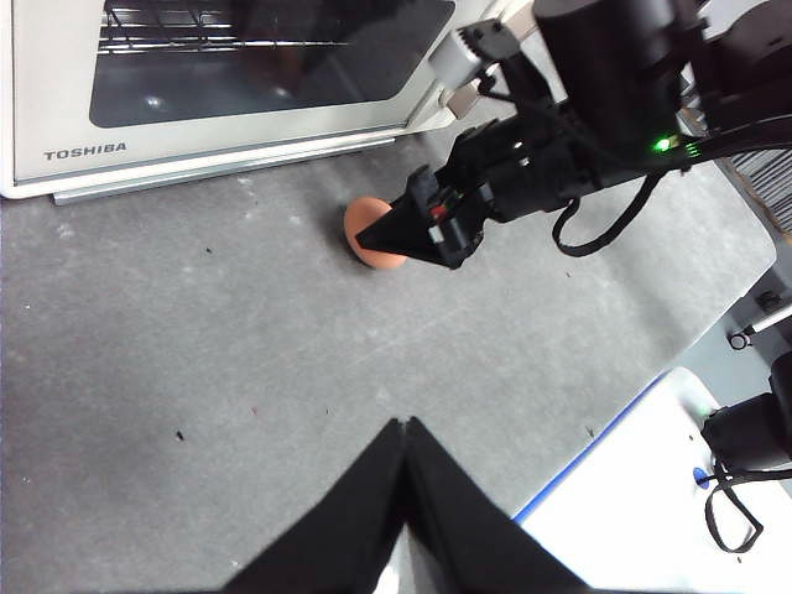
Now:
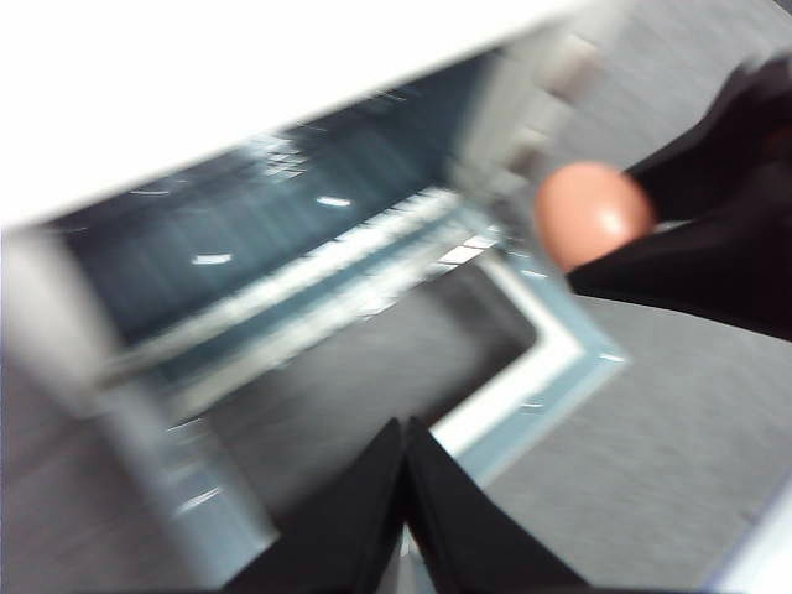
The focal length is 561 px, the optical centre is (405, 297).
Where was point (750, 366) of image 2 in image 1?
[599, 322]
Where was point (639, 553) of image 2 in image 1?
[504, 441]
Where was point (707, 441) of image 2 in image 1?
[563, 368]
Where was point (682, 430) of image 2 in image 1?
[546, 355]
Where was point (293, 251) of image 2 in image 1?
hidden
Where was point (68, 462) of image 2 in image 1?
out of view
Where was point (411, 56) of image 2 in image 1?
out of view
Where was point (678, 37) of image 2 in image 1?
hidden
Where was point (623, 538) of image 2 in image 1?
[493, 427]
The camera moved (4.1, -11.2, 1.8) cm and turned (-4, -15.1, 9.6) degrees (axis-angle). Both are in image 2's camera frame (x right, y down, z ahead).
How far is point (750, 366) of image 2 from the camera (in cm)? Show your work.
In image 1: (599, 322)
Lens distortion: small
Corrected for the turn = (599, 322) rotated by (4, 15.1, -9.6) degrees = (784, 232)
Parallax in y = 232 − 366 = -134 px
Pixels from centre = 232 − 297 = -65 px
Depth = (focal length × move down − pixels from centre × move ahead) ÷ parallax = (561 × (-11.2) − (-65) × 1.8) ÷ (-134) = (-6283.2 − (-117)) ÷ (-134) = -6166.2 ÷ (-134) = 46.0 cm
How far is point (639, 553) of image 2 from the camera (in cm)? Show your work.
In image 1: (504, 441)
Lens distortion: small
Corrected for the turn = (504, 441) rotated by (4, 15.1, -9.6) degrees = (686, 378)
Parallax in y = 378 − 553 = -175 px
Pixels from centre = 378 − 297 = 81 px
Depth = (focal length × move down − pixels from centre × move ahead) ÷ parallax = (561 × (-11.2) − 81 × 1.8) ÷ (-175) = (-6283.2 − 145.8) ÷ (-175) = -6429 ÷ (-175) = 36.7 cm
